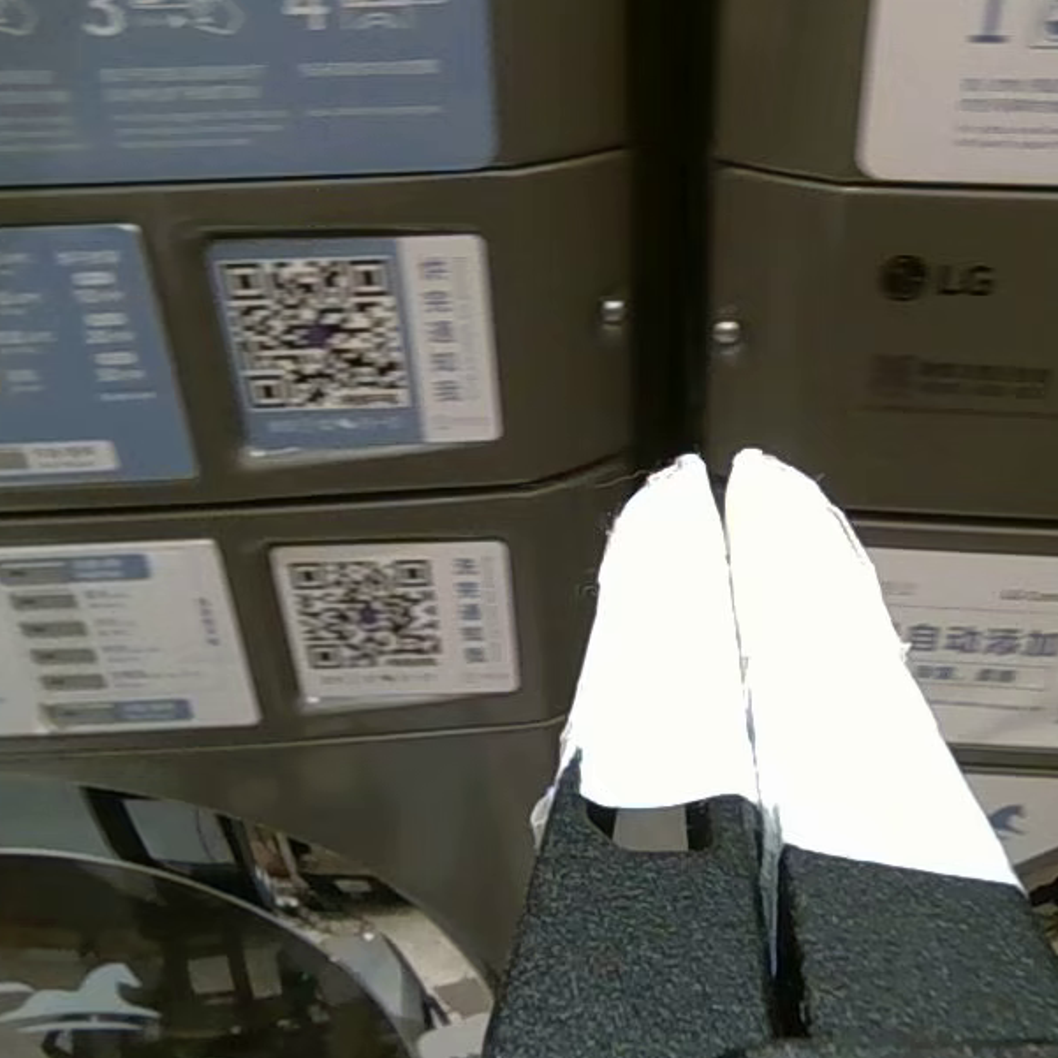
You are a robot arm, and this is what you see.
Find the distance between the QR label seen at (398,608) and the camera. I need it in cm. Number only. 51.3
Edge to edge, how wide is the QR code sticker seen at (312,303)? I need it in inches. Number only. 2.5
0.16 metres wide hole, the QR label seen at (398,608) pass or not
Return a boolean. true
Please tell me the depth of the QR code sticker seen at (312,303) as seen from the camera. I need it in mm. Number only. 429
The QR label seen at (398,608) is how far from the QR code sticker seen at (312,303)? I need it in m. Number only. 0.145
